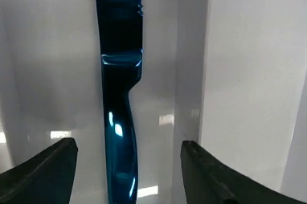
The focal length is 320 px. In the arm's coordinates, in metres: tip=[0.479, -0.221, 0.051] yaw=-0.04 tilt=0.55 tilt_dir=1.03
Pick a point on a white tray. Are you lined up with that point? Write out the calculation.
White tray: pixel (189, 32)
Where the gripper would land: (124, 135)
Gap right in the image ≈ 0.033 m
Gap up in the image ≈ 0.049 m
Image right, in the arm's axes = (cos(yaw), sin(yaw)) = (cos(-0.04), sin(-0.04)) = (0.999, -0.040)
Image up, in the arm's axes = (-sin(yaw), cos(yaw)) = (0.040, 0.999)
Move = gap right × image right + gap up × image up = 0.033 × (0.999, -0.040) + 0.049 × (0.040, 0.999) = (0.035, 0.048) m
New position = tip + move = (0.479, -0.221) + (0.035, 0.048) = (0.514, -0.173) m
Distance to move = √(0.035² + 0.048²) = 0.059 m
Lined up (within 0.02 m)? 0.059 ≥ 0.02, so no
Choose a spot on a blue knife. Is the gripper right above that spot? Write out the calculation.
Blue knife: pixel (121, 112)
Where the gripper would land: (124, 135)
Gap right in the image ≈ -0.001 m
Gap up in the image ≈ 0.012 m
Image right, in the arm's axes = (cos(yaw), sin(yaw)) = (cos(-0.04), sin(-0.04)) = (0.999, -0.040)
Image up, in the arm's axes = (-sin(yaw), cos(yaw)) = (0.040, 0.999)
Move = gap right × image right + gap up × image up = -0.001 × (0.999, -0.040) + 0.012 × (0.040, 0.999) = (-0.001, 0.012) m
New position = tip + move = (0.479, -0.221) + (-0.001, 0.012) = (0.478, -0.209) m
Distance to move = √((-0.001)² + 0.012²) = 0.012 m
Lined up (within 0.02 m)? 0.012 < 0.02, so yes
